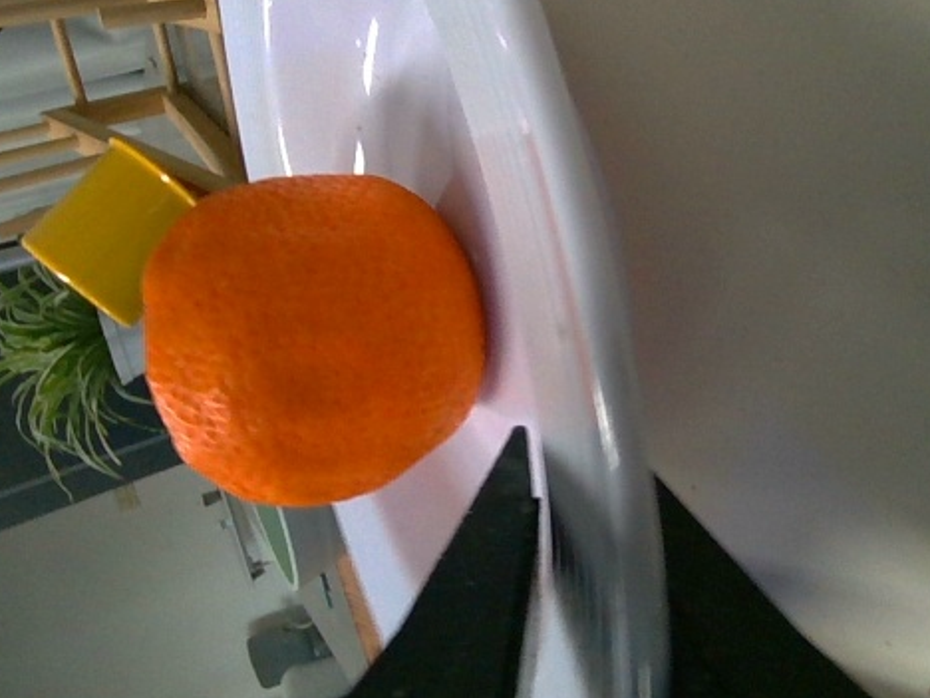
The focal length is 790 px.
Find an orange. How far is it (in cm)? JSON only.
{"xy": [312, 313], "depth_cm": 14.2}
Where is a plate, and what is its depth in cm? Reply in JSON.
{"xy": [392, 50], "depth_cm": 17.0}
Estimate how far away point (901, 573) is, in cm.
9.9
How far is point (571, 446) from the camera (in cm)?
7.4
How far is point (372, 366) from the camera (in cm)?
14.4
